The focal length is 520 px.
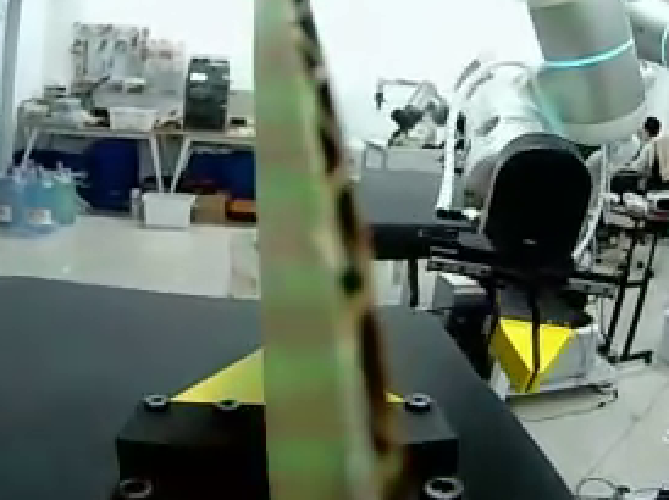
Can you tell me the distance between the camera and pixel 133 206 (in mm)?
4110

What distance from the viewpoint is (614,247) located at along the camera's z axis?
13.117ft

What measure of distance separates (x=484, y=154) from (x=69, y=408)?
0.438m

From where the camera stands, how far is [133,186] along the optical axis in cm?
420.9

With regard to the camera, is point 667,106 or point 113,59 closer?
point 113,59

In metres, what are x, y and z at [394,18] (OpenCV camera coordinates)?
(0.588, -2.130, 4.425)

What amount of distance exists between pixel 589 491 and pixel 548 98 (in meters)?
1.403

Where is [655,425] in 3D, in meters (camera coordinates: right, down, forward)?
(1.259, 0.741, 1.668)

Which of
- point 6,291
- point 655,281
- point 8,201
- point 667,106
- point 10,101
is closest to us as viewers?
point 6,291

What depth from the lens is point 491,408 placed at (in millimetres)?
510

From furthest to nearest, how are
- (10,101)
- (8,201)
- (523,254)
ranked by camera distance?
(10,101), (8,201), (523,254)

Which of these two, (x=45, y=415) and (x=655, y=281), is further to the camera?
(x=655, y=281)

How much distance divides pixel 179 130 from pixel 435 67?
2.417 meters

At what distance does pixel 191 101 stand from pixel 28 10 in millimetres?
1828

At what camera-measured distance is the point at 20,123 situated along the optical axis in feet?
12.756

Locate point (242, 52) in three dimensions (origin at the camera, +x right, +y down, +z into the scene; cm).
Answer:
(-81.5, -176.8, 433.3)

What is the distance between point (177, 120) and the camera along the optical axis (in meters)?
4.214

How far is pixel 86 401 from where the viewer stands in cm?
44.0

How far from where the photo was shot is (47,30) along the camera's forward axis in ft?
13.314

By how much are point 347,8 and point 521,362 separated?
4.682 metres

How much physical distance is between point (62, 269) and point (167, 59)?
2410 millimetres

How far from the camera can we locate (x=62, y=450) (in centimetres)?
36.4
